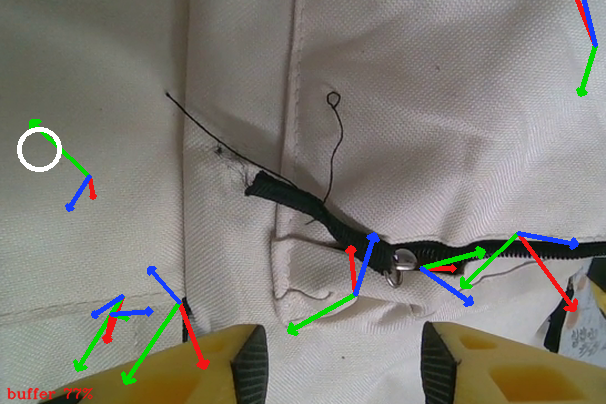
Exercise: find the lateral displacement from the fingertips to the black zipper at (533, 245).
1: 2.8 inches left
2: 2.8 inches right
2
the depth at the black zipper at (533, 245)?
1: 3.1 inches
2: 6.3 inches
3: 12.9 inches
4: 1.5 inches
2
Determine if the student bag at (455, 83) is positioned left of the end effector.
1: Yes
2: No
2
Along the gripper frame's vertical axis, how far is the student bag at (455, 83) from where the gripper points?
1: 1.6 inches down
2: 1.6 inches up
2
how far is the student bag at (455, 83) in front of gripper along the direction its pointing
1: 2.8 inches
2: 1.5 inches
1
